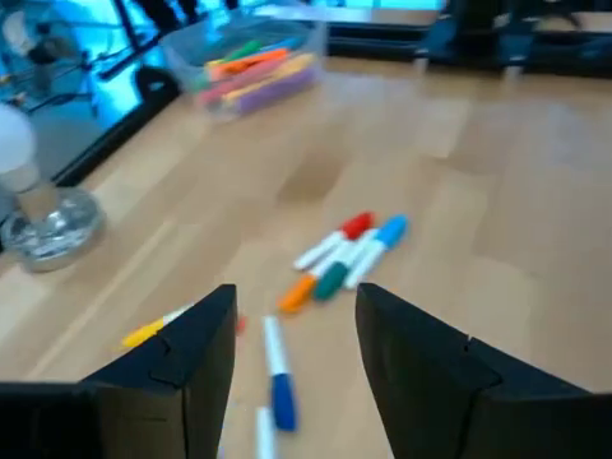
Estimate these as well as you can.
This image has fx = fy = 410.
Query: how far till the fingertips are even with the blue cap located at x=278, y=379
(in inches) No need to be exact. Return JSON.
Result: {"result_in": 5}
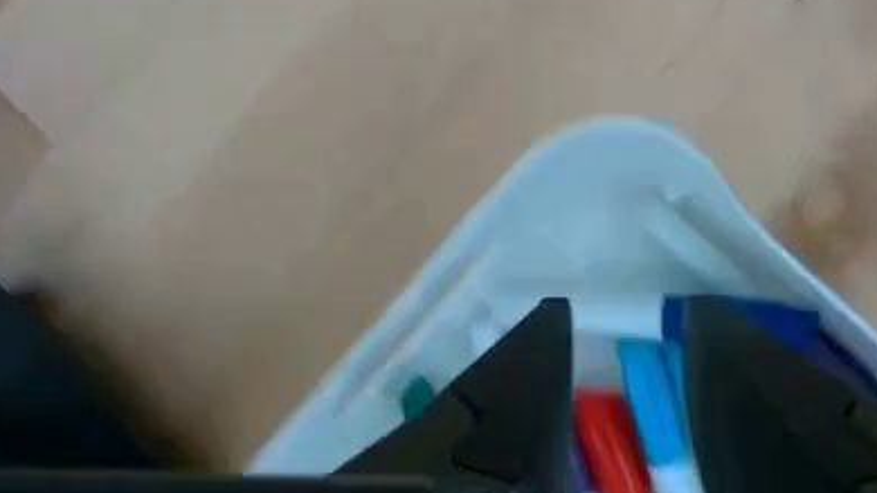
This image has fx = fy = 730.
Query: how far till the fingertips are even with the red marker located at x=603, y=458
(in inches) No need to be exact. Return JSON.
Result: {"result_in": 3}
